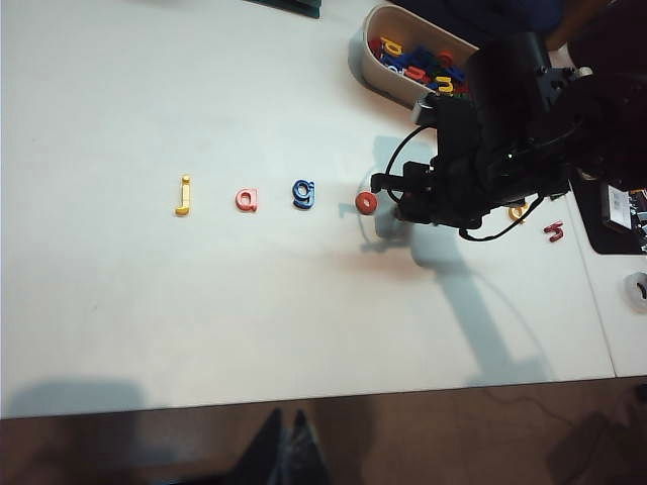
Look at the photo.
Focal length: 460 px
gap fingertips the squarish red-orange letter near column 245, row 200 (millimeters): 388
lateral move to align with the thin yellow letter near column 183, row 195 (millimeters; positive means left): +137
the thin yellow letter near column 183, row 195 along-axis distance ahead of gripper (millimeters): 344
